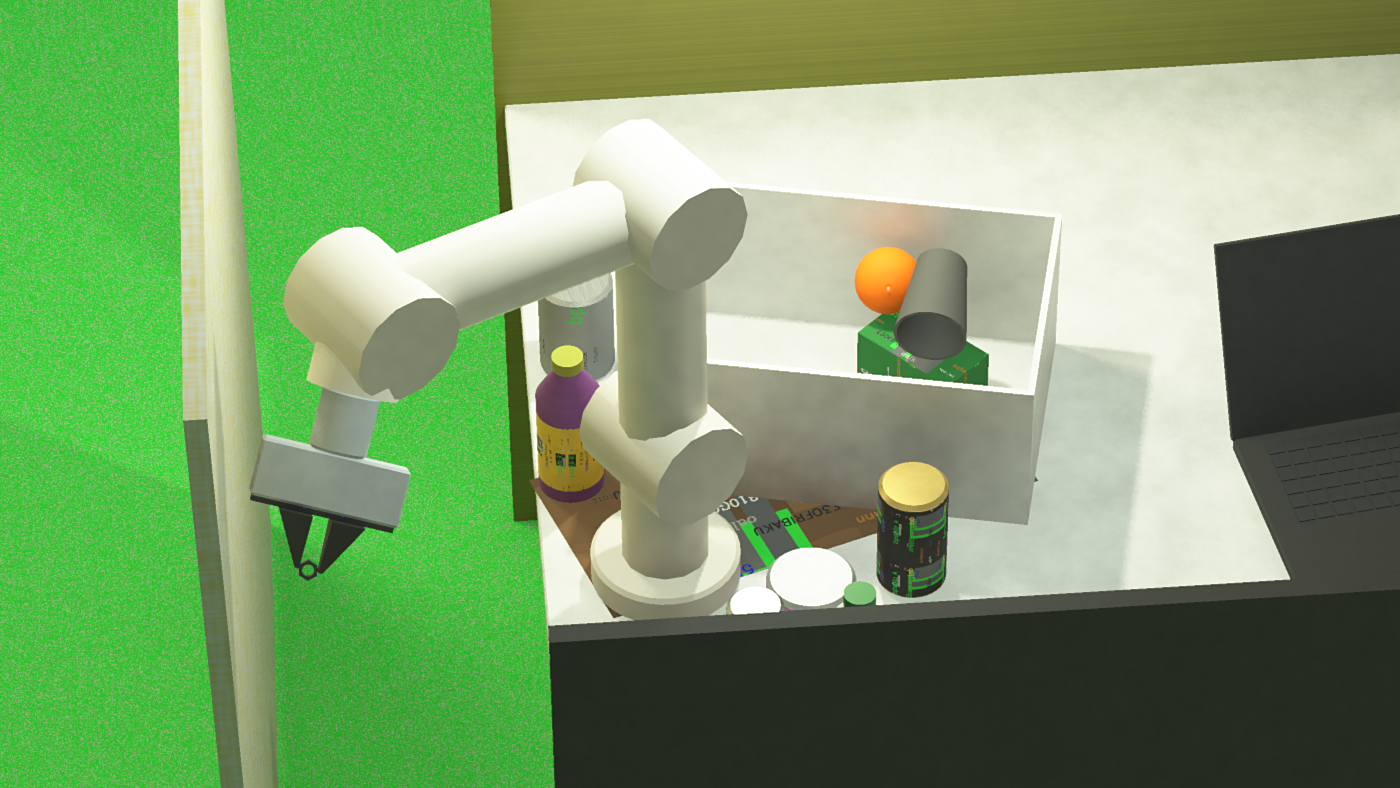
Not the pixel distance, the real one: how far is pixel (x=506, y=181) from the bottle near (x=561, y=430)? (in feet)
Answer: 2.1 feet or so.
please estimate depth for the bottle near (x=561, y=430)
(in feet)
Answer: That's 16.4 feet.
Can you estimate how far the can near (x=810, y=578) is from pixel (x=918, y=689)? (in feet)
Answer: Estimated: 1.5 feet.
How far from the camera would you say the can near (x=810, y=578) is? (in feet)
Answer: It's about 16.2 feet away.
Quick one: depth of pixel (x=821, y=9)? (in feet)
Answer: 17.8 feet.
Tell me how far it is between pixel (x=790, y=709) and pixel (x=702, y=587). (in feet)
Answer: About 1.4 feet apart.
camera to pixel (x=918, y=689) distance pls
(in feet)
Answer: Roughly 14.7 feet.
